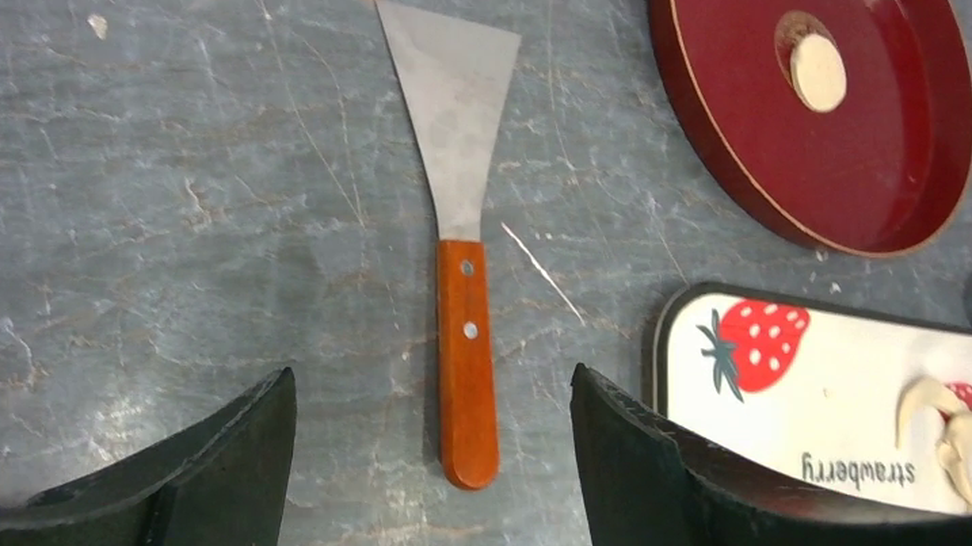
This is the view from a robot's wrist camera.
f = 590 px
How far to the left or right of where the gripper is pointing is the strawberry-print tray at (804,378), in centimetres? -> right by 23.0
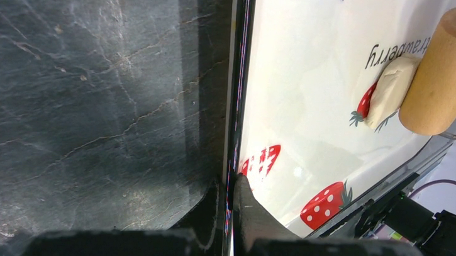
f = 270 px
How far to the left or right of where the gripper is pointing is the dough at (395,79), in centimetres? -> right by 12.4
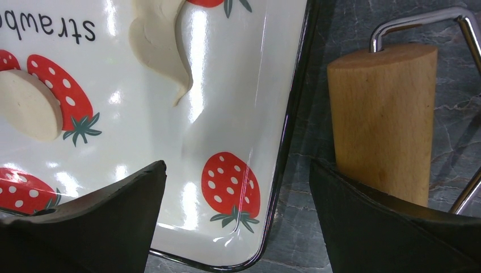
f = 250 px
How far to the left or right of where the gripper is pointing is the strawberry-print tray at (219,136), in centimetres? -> left by 1.1
